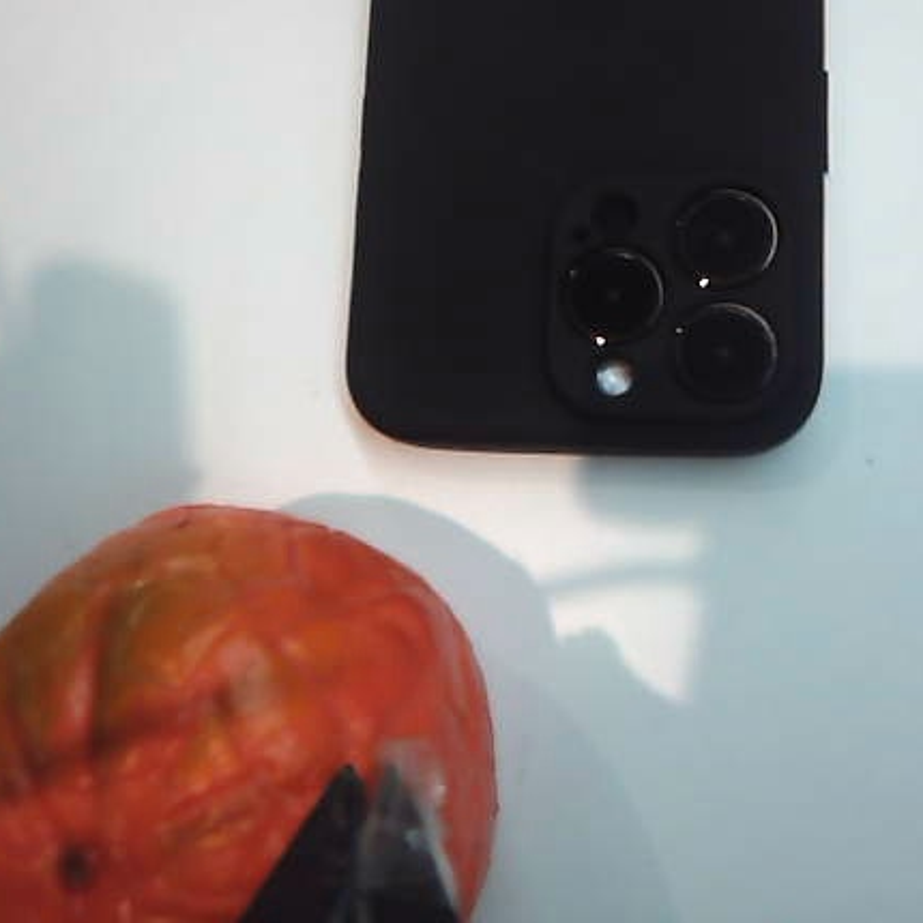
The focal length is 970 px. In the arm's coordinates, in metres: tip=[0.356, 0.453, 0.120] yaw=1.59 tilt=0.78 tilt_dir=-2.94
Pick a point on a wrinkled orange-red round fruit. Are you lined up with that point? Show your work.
Wrinkled orange-red round fruit: at (149, 730)
Spot straight below the gripper: (424, 754)
Error right in the picture ≈ -0.026 m
Error up in the picture ≈ 0.004 m
Picture right, in the arm's axes = (cos(yaw), sin(yaw)) = (cos(1.59), sin(1.59)) = (-0.019, 1.000)
Picture up, in the arm's axes = (-sin(yaw), cos(yaw)) = (-1.000, -0.019)
Move = error right * picture right + error up * picture up = -0.026 * (-0.019, 1.000) + 0.004 * (-1.000, -0.019) = (-0.004, -0.026) m
Goal = tip + move = (0.356, 0.453) + (-0.004, -0.026) = (0.352, 0.427) m
Distance to move = sqrt((-0.004)^2 + (-0.026)^2) = 0.026 m
Lined up (within 0.02 m)? 0.026 >= 0.02, so no
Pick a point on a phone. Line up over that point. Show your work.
Phone: at (593, 177)
Spot straight below the gripper: (424, 754)
Error right in the picture ≈ 0.019 m
Error up in the picture ≈ 0.089 m
Picture right, in the arm's axes = (cos(yaw), sin(yaw)) = (cos(1.59), sin(1.59)) = (-0.019, 1.000)
Picture up, in the arm's axes = (-sin(yaw), cos(yaw)) = (-1.000, -0.019)
Move = error right * picture right + error up * picture up = 0.019 * (-0.019, 1.000) + 0.089 * (-1.000, -0.019) = (-0.089, 0.017) m
Goal = tip + move = (0.356, 0.453) + (-0.089, 0.017) = (0.267, 0.470) m
Distance to move = sqrt((-0.089)^2 + 0.017^2) = 0.091 m
Lined up before the move (within 0.02 m)? 0.091 >= 0.02, so no
